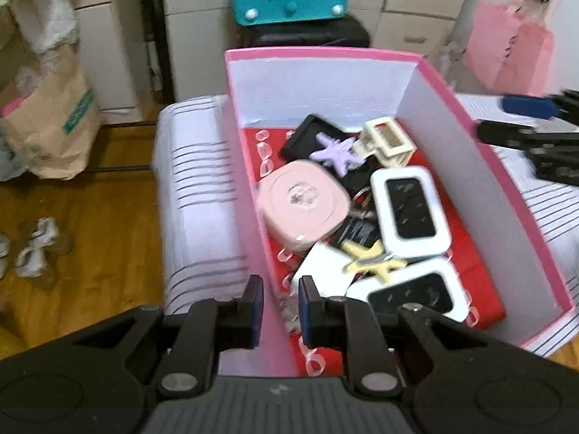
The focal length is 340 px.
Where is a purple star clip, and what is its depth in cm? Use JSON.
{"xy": [337, 152], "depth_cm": 31.8}
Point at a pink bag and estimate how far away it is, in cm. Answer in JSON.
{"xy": [511, 54], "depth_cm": 77.4}
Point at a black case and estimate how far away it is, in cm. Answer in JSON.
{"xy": [309, 36], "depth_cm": 80.3}
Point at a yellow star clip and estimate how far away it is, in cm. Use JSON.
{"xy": [371, 265], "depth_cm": 25.6}
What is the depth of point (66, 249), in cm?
95.7
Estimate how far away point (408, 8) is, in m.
0.992
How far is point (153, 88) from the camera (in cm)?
130.5
